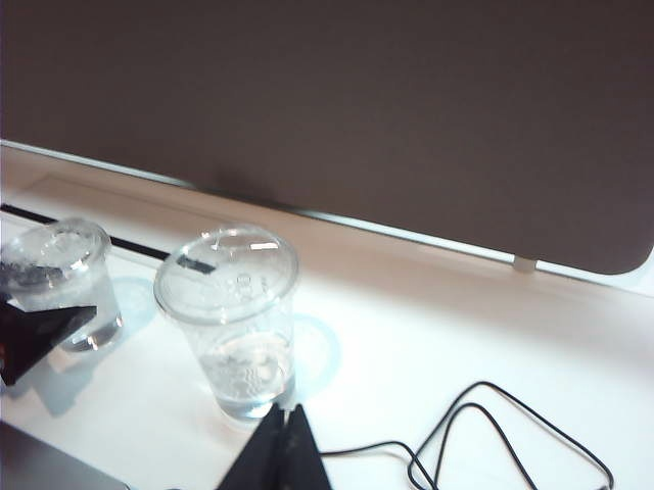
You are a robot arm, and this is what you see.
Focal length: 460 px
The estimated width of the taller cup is 3.2 inches.
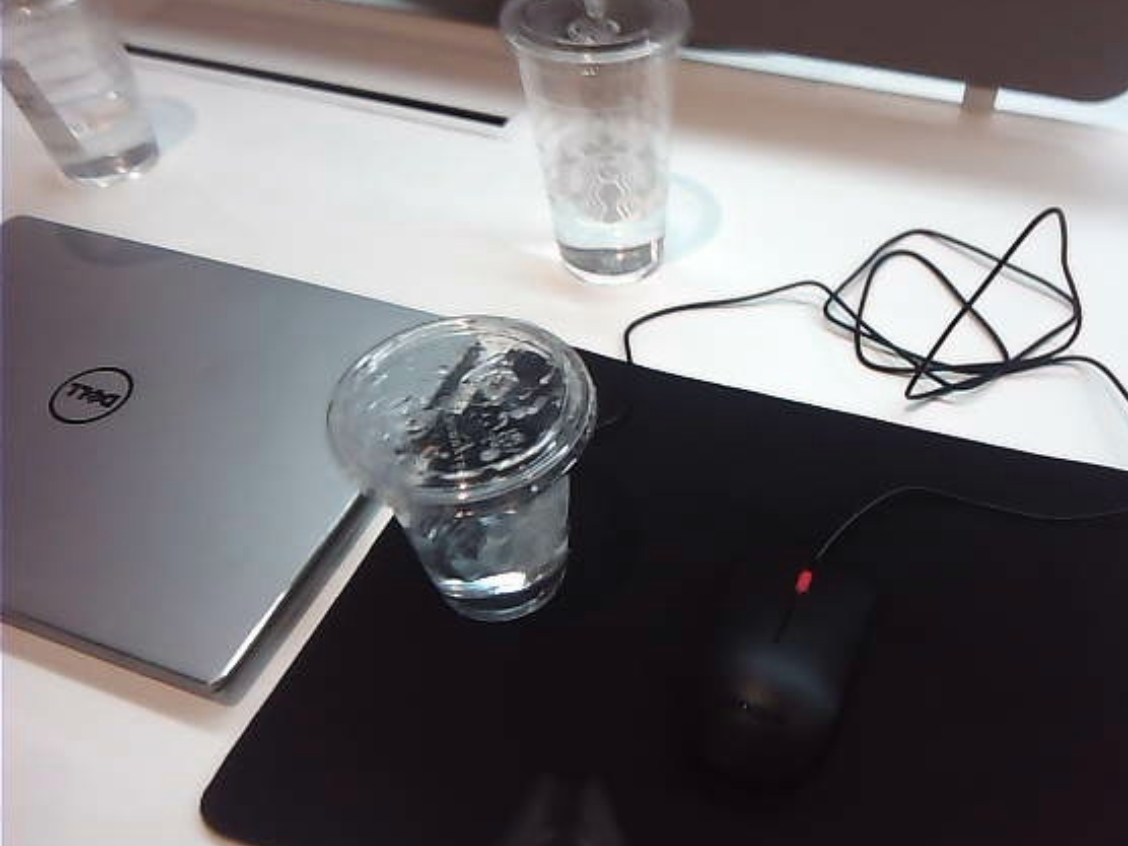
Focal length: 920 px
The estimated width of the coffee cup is 3.5 inches.
